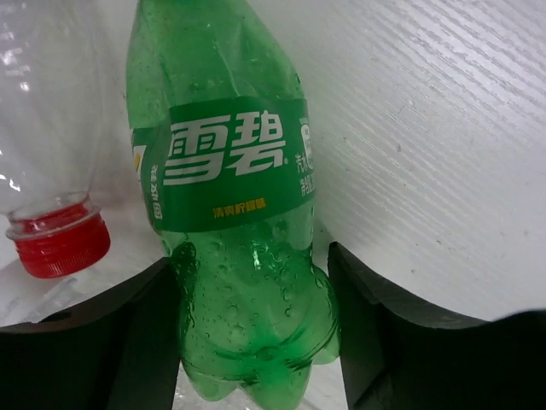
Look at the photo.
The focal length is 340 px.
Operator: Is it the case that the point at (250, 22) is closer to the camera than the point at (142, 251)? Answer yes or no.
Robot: Yes
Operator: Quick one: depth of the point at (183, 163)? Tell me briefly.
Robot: About 0.093 m.
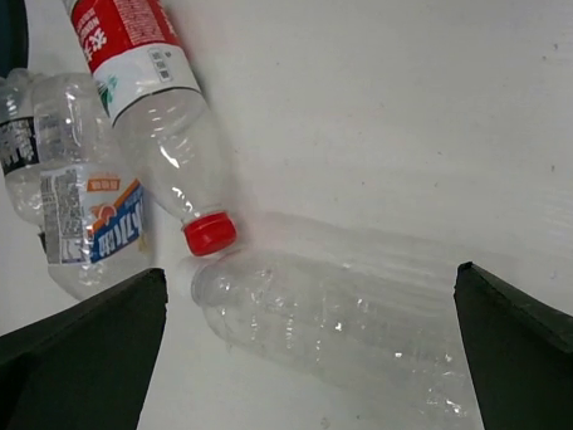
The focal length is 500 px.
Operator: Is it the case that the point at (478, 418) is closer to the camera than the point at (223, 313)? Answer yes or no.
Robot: Yes
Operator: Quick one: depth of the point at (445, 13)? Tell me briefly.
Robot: About 0.257 m.
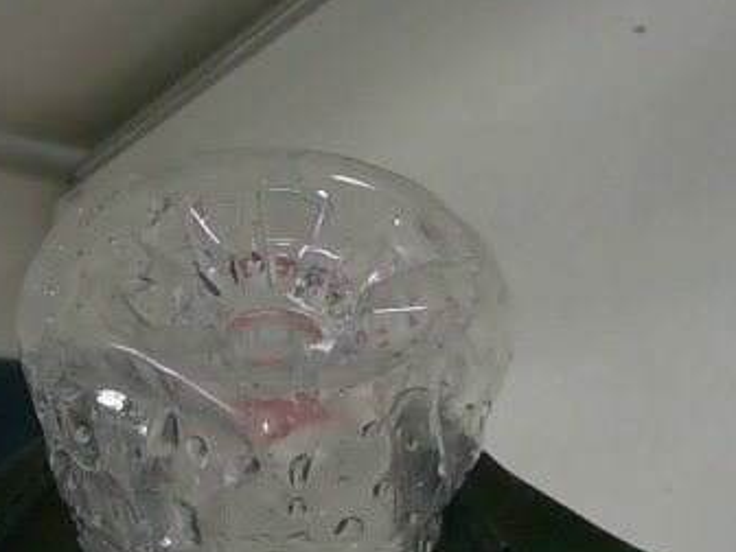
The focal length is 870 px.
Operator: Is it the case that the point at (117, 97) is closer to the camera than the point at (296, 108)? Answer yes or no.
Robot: No
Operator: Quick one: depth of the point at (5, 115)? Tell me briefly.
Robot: About 0.885 m.
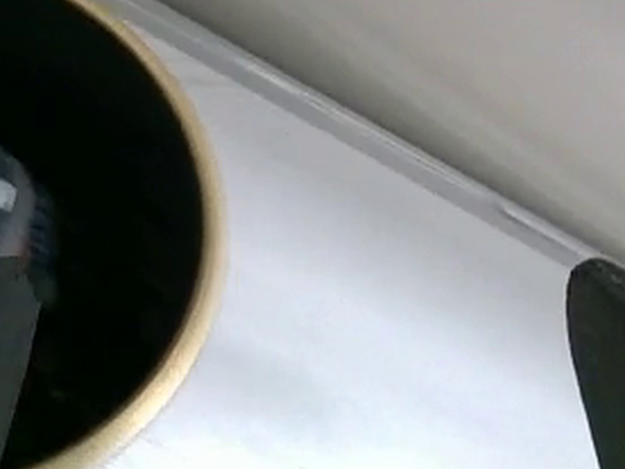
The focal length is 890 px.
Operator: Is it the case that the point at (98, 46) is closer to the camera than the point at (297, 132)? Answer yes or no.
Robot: Yes
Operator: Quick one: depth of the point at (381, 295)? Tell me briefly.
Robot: About 0.707 m.
